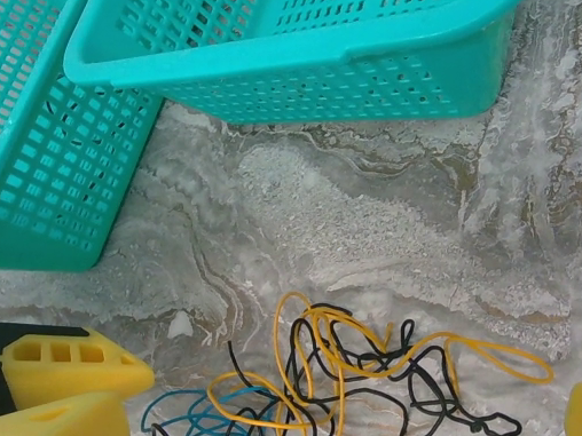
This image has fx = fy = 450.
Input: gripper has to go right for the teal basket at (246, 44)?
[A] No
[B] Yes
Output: A
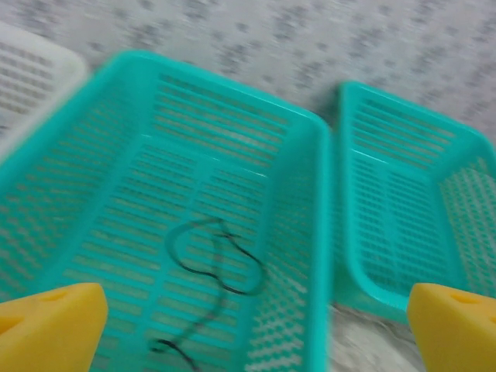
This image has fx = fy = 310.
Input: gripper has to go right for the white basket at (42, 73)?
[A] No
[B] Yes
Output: A
